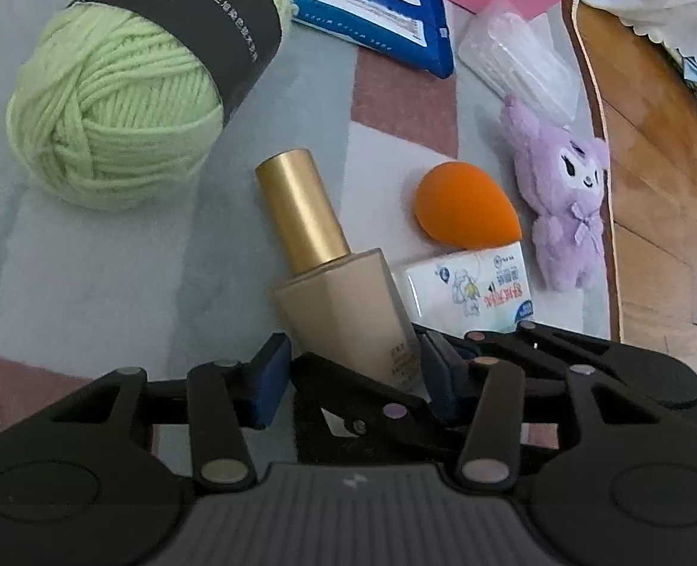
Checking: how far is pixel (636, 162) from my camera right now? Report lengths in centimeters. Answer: About 36.9 cm from the camera.
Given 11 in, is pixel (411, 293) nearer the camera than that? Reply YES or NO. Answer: YES
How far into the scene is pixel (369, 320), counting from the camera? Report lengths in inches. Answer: The depth is 5.9 in.
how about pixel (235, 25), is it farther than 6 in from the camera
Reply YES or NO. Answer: NO
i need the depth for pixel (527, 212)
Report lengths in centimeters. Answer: That's 25.7 cm.
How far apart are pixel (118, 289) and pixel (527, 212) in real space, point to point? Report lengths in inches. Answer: I'd say 9.0 in.
